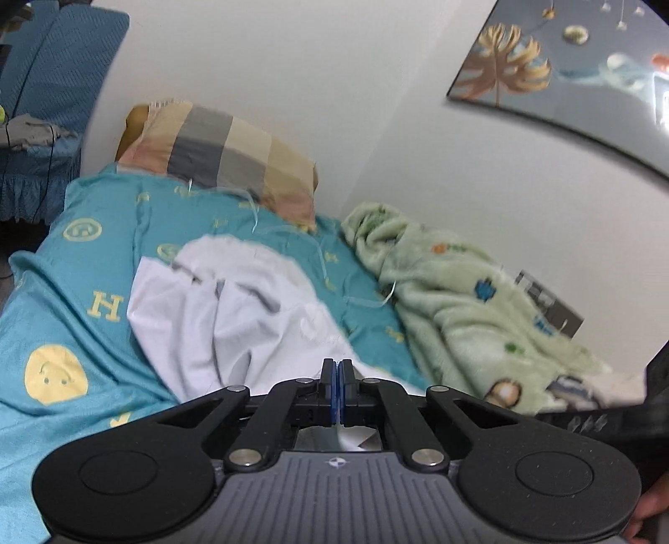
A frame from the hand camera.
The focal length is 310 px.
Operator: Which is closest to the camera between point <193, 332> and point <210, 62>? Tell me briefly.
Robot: Looks like point <193, 332>.
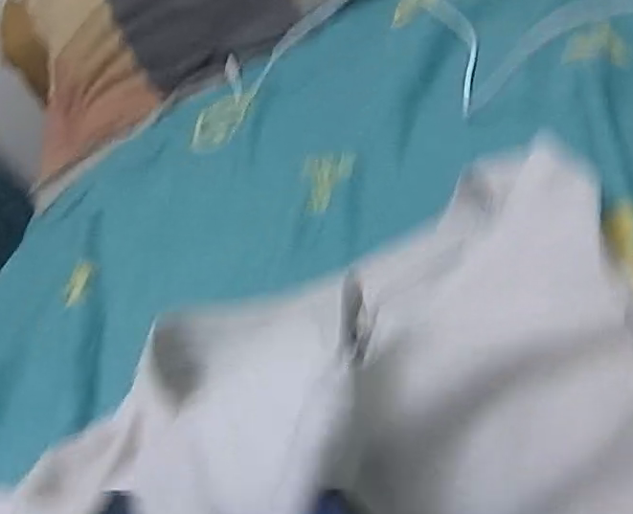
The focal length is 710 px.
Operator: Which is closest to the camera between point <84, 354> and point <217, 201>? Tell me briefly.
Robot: Looks like point <84, 354>.
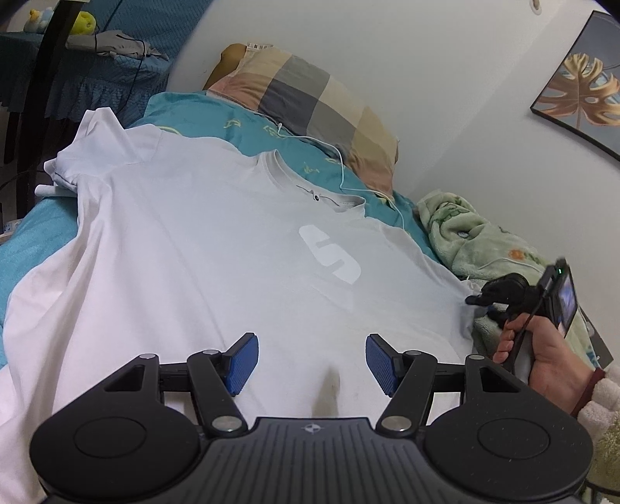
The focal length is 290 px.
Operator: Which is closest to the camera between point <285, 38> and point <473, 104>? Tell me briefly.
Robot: Looks like point <285, 38>.
